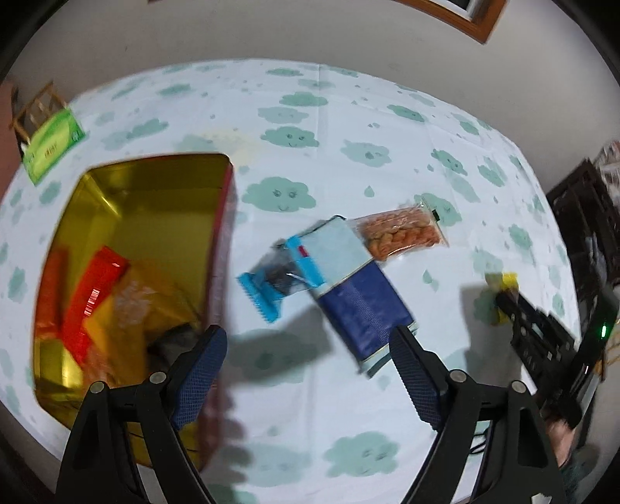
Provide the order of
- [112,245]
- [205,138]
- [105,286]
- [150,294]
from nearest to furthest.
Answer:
[150,294] → [105,286] → [112,245] → [205,138]

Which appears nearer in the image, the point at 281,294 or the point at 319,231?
the point at 281,294

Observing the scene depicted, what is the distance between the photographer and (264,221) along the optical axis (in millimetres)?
209

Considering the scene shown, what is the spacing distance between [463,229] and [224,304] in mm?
273

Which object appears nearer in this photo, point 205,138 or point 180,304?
point 180,304

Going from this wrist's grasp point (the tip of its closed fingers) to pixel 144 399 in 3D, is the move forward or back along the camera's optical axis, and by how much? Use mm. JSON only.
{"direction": "back", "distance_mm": 77}

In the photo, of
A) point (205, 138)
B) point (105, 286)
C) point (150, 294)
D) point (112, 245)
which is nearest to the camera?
point (150, 294)

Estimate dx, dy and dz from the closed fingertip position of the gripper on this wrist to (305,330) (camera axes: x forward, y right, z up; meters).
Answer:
(0.049, -0.003, -0.016)

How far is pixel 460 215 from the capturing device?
253 millimetres

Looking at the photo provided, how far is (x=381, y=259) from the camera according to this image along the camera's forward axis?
193 mm

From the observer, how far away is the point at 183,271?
182 millimetres

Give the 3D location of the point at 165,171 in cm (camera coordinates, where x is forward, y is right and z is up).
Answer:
(18.1, -13.4, 8.6)

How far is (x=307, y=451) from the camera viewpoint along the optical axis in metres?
0.142

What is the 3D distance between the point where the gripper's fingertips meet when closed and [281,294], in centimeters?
4.3

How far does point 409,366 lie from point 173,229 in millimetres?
212

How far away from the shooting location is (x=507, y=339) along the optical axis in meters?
0.200

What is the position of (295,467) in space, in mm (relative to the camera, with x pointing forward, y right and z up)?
(135, -11, -158)

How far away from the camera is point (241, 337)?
0.170 metres

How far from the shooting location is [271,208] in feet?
0.706

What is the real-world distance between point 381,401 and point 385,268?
11.6cm

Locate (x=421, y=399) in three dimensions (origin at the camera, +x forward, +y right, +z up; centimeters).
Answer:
(7.1, 4.2, -5.0)

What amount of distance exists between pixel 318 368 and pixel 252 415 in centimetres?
6.3

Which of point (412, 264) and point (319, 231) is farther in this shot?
point (412, 264)

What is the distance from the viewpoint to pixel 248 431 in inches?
5.63

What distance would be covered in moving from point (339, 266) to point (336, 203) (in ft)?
0.254

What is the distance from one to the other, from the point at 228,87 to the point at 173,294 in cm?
34.9

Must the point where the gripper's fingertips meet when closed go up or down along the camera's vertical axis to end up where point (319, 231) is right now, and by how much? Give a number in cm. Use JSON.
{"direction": "up", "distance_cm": 6.0}
